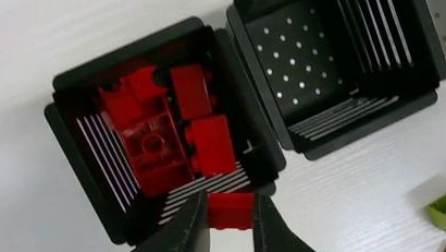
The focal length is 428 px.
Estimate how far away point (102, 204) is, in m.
0.187
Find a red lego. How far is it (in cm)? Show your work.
Pixel: (231, 216)
Endpoints: (231, 193), (231, 228)
Size in the image = 228 - 193 = 35 px
True size ~ 1.2 cm
Depth = focal length * true size / size in the image = 428 * 1.2 / 35 = 14.7 cm
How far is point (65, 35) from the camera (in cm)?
27.5
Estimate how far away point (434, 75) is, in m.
0.198
